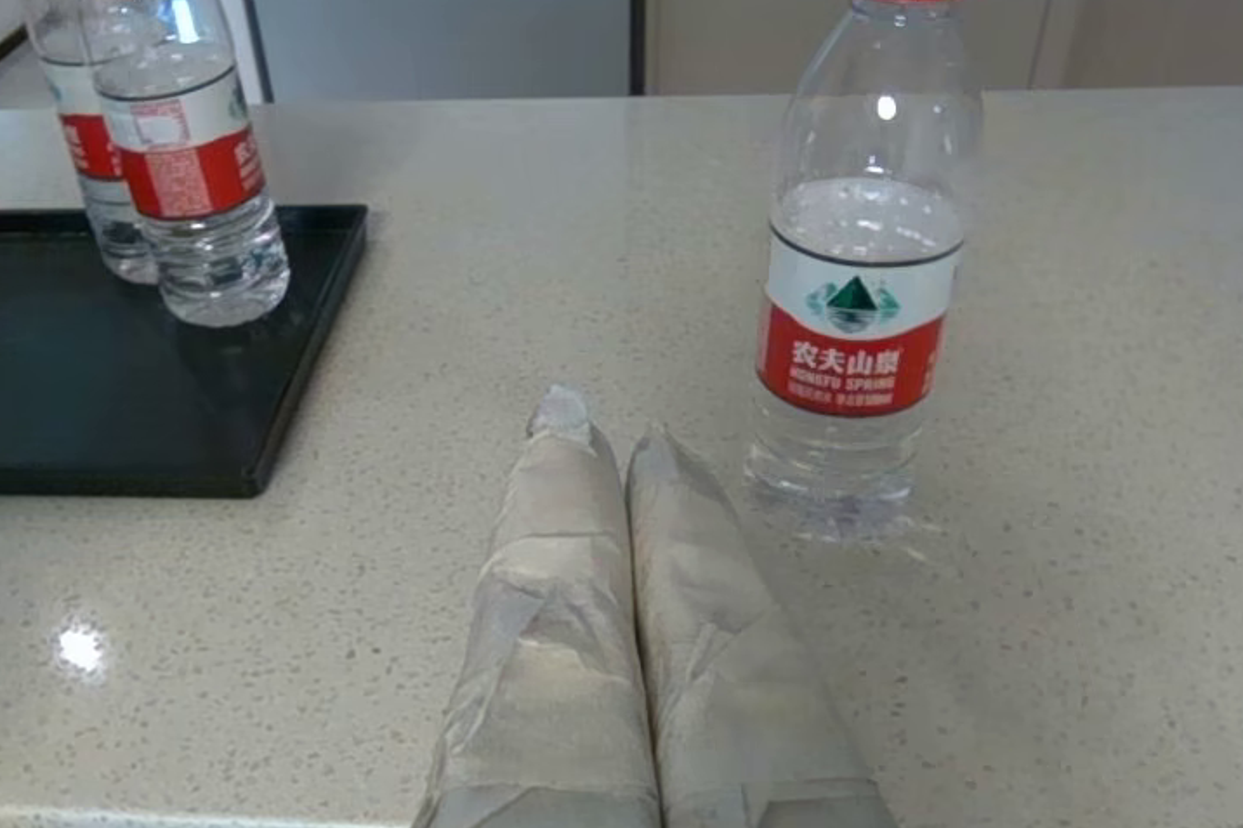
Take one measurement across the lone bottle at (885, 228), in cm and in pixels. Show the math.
Actual size ≈ 5.9 cm
Endpoints: (770, 212), (965, 240)
Size in the image = √((965 - 770)² + (240 - 212)²) = 197 px
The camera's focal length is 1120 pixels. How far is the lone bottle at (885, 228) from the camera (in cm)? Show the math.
Distance = focal length · actual size / size in the image = 1120 · 5.9 / 197 = 33.5 cm
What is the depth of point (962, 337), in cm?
51.5
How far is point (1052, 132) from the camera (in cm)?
66.2
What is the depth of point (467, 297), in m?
0.56
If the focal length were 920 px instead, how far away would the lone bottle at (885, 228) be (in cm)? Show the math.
Distance = focal length · actual size / size in the image = 920 · 5.9 / 197 = 27.6 cm
